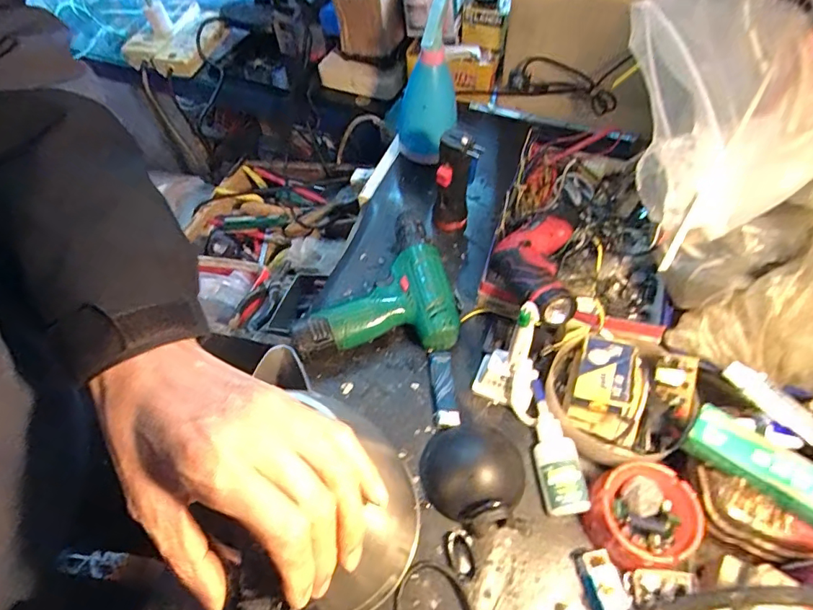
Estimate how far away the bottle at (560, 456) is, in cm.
46.3
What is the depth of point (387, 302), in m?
0.539
